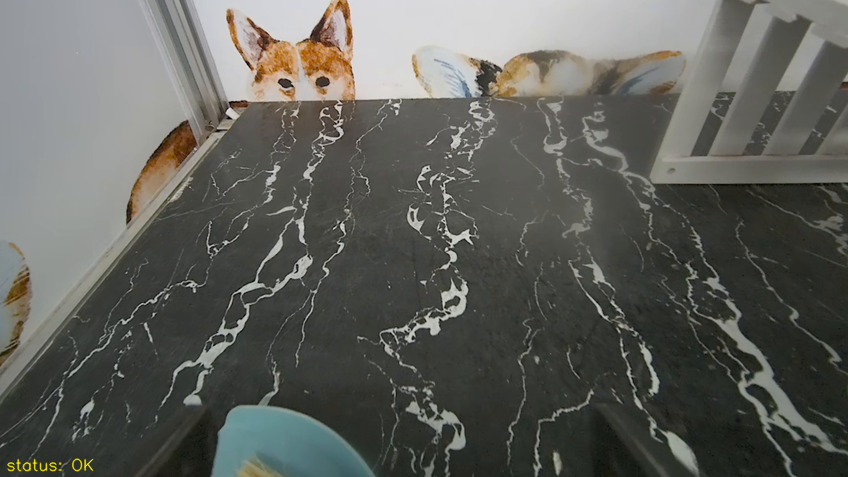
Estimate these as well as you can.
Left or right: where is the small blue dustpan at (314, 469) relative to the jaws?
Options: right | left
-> left
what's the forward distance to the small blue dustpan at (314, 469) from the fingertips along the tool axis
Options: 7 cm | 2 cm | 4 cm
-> 4 cm
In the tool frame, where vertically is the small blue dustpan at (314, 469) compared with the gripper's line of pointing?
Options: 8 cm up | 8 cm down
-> 8 cm down
